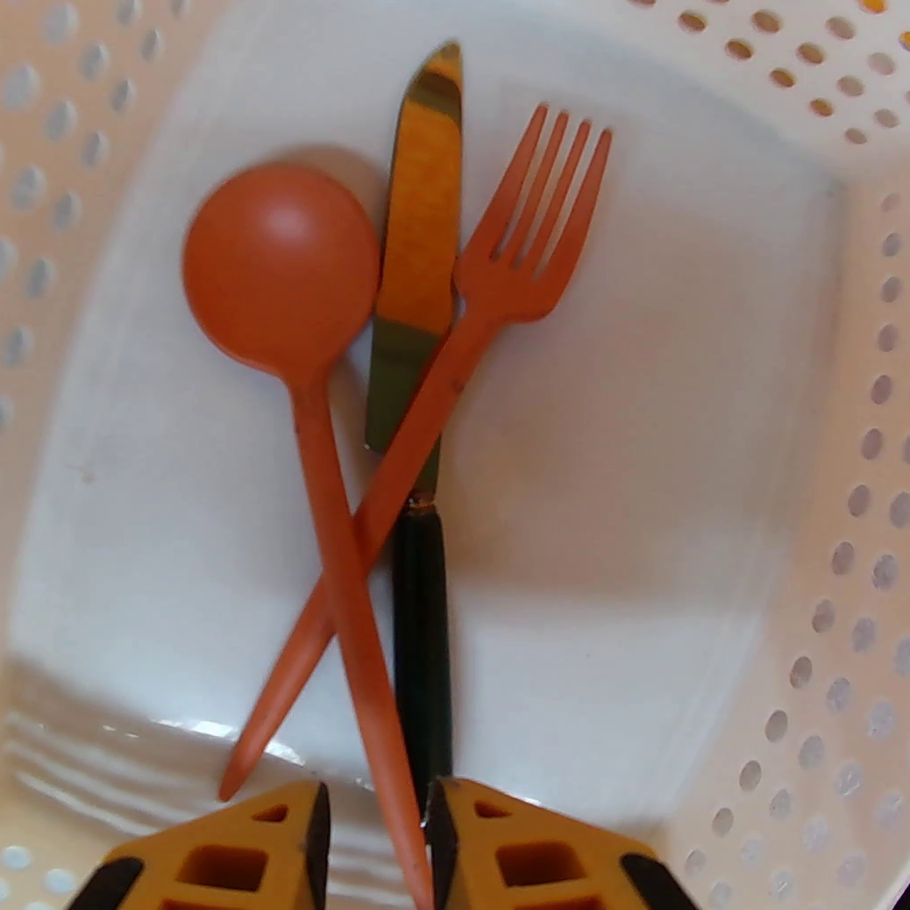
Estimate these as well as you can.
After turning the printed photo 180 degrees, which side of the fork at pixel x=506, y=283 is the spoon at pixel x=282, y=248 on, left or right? Right
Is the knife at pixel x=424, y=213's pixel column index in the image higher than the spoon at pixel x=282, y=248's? Yes
